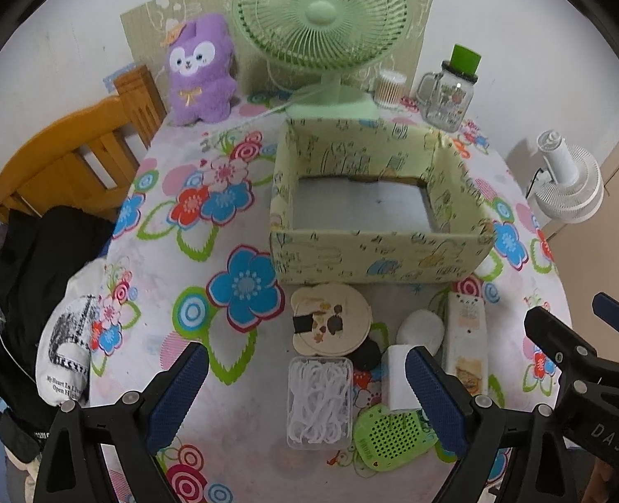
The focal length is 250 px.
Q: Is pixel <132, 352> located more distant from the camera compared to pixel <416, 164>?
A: no
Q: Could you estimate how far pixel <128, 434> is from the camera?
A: 43 millimeters
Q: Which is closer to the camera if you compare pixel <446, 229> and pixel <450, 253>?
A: pixel <450, 253>
